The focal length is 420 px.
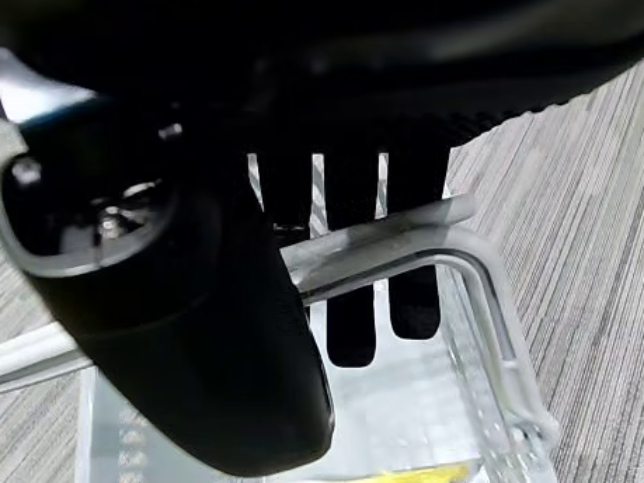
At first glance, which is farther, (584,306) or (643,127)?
(643,127)

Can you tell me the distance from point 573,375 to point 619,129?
567mm

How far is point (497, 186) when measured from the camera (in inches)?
35.58

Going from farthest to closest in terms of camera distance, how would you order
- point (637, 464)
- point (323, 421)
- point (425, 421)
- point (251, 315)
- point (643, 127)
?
point (643, 127)
point (637, 464)
point (425, 421)
point (323, 421)
point (251, 315)

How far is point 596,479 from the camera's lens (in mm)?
520

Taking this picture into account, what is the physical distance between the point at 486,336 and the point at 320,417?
6.0 cm

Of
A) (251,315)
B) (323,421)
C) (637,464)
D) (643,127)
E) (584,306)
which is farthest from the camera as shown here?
(643,127)

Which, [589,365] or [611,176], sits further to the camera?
[611,176]

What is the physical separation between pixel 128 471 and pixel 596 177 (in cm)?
91.7

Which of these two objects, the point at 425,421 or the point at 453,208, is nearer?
the point at 453,208

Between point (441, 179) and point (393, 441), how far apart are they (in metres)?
0.35

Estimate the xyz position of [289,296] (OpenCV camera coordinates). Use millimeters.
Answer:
(-5, 9, 67)

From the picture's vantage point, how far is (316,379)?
0.245ft

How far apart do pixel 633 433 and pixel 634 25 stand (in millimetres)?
676

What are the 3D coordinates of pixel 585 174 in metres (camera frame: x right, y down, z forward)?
(0.515, -0.128, 0.852)

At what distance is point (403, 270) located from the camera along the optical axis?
0.10 meters

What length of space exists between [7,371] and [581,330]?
733 millimetres

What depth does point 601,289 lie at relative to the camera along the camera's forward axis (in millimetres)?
687

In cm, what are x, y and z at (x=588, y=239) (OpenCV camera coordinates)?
(46.9, -0.2, 75.6)

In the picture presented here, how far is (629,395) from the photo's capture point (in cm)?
57.5

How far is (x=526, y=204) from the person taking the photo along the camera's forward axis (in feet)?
2.79

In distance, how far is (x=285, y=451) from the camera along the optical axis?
0.08m

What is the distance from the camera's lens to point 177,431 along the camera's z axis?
0.216ft
